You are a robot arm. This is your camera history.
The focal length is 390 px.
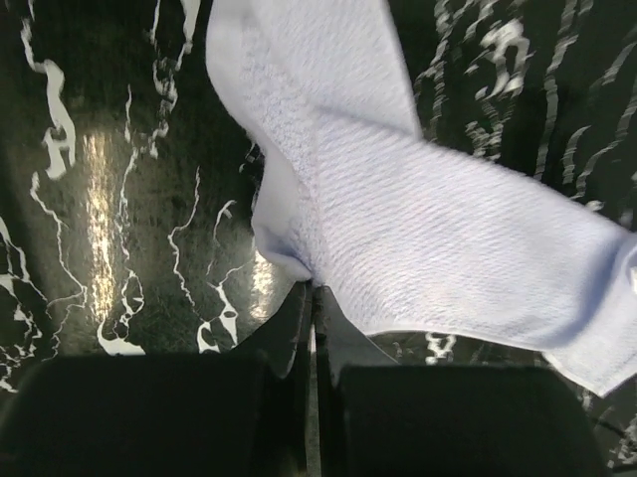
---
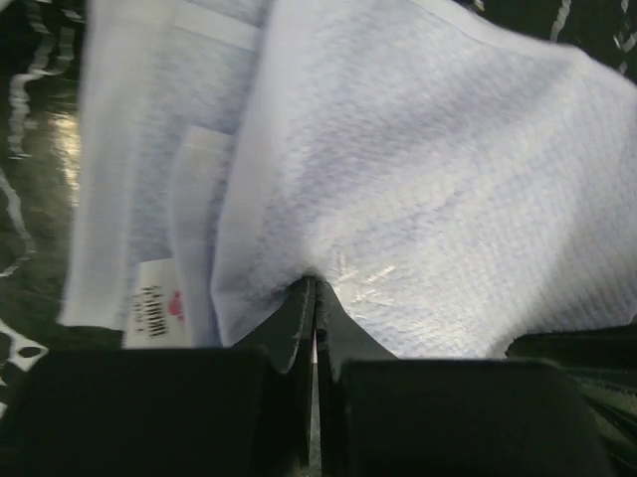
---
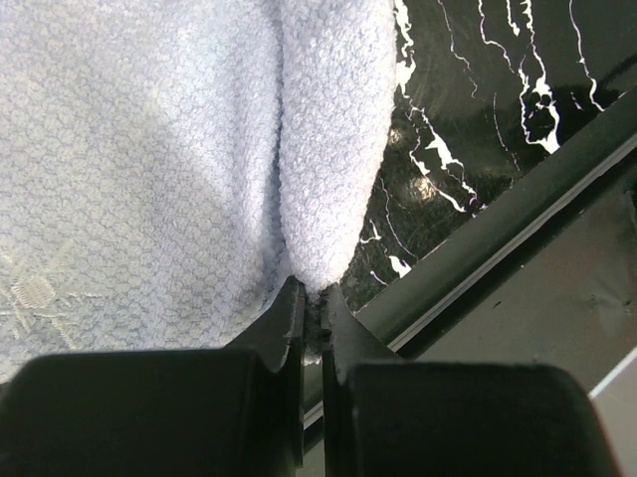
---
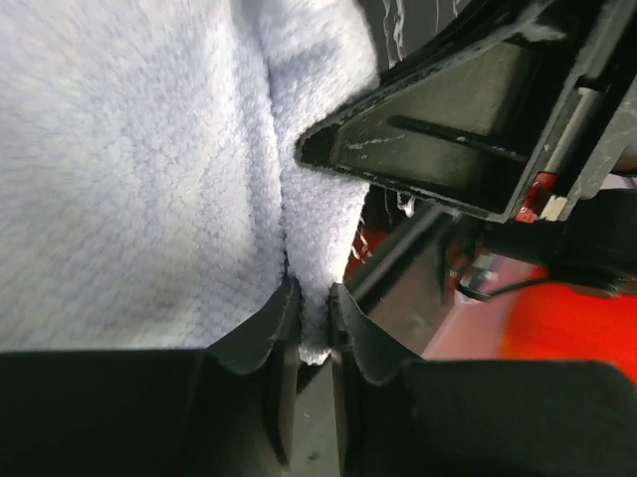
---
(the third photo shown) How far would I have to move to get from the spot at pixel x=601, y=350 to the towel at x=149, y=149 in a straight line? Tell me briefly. Around 28.6 centimetres, point to point.
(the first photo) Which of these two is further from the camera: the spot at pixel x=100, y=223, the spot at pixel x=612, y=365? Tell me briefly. The more distant is the spot at pixel x=612, y=365.
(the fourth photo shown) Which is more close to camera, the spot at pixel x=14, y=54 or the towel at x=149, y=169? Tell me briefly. The spot at pixel x=14, y=54 is the nearer one.
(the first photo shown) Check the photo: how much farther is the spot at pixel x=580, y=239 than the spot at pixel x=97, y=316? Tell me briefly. Close to 5.7 centimetres.
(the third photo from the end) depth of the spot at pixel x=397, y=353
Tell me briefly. That's 17.2 centimetres.
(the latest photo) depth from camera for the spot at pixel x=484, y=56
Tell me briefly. About 12.7 centimetres.
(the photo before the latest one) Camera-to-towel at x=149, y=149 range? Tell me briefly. Somewhere near 13.5 centimetres.
